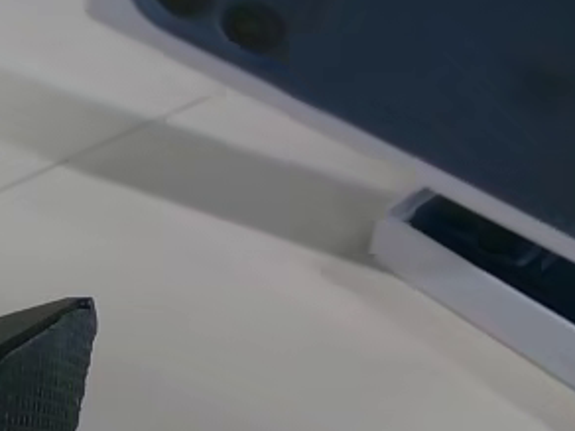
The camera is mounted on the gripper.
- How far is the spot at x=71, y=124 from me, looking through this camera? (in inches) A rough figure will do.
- 13in.
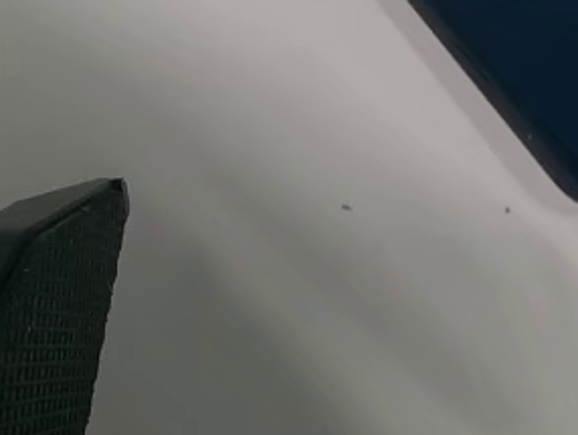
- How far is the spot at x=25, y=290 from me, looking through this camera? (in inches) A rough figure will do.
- 3in.
